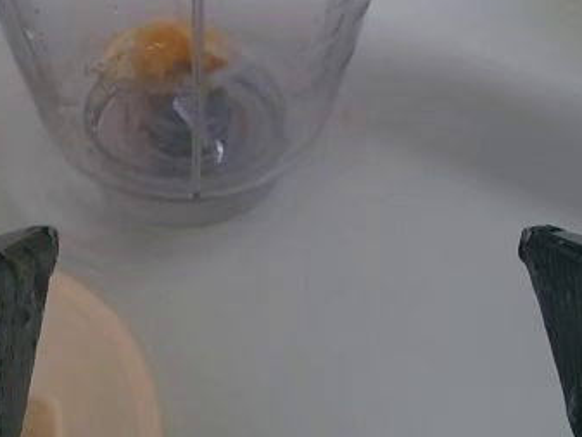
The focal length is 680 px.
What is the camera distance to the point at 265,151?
24.1cm

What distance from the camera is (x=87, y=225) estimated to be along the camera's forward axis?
0.749 ft

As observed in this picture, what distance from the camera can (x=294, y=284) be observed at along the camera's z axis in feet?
0.721

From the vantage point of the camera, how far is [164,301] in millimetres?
210

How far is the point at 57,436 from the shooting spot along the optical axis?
15.4cm

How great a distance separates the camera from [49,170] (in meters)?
0.245

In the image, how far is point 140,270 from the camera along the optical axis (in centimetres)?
21.7

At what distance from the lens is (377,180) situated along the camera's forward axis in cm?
25.5

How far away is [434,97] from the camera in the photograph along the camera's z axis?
292 mm

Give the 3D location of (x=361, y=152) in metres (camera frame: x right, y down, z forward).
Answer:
(0.026, -0.025, 0.264)

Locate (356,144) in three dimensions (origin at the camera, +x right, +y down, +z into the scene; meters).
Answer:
(0.024, -0.029, 0.267)

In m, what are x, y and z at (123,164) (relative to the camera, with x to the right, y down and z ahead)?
(-0.055, -0.018, 0.219)
